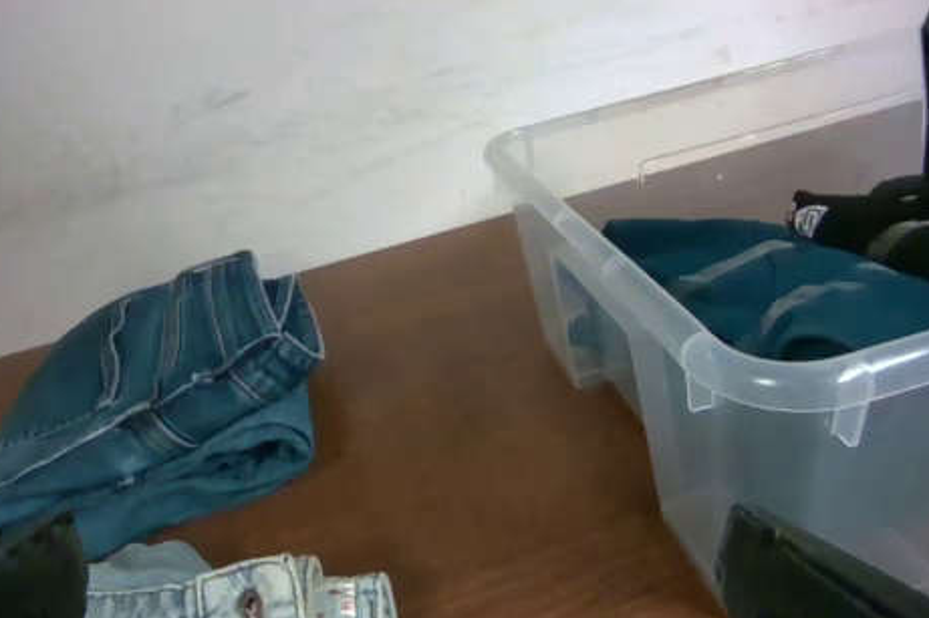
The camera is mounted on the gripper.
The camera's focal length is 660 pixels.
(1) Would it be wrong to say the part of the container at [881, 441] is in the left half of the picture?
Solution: yes
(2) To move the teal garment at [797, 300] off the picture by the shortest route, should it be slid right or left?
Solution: right
